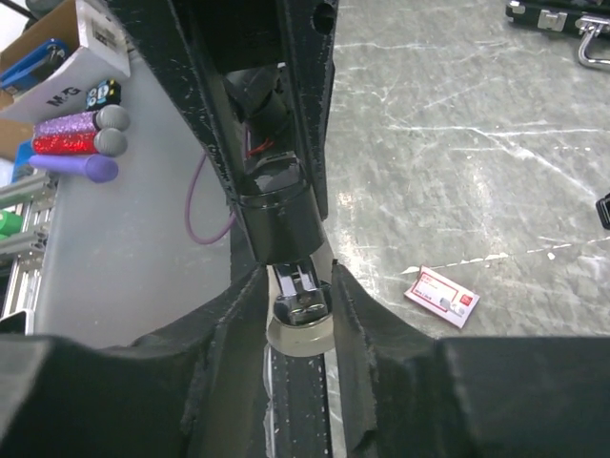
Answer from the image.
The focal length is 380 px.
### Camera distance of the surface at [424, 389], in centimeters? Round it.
4 cm

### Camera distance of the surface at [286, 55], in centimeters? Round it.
13 cm

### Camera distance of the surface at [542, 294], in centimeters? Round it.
37 cm

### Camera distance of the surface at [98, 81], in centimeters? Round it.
71 cm

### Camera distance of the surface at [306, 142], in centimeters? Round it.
15 cm

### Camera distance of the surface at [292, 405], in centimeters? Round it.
42 cm

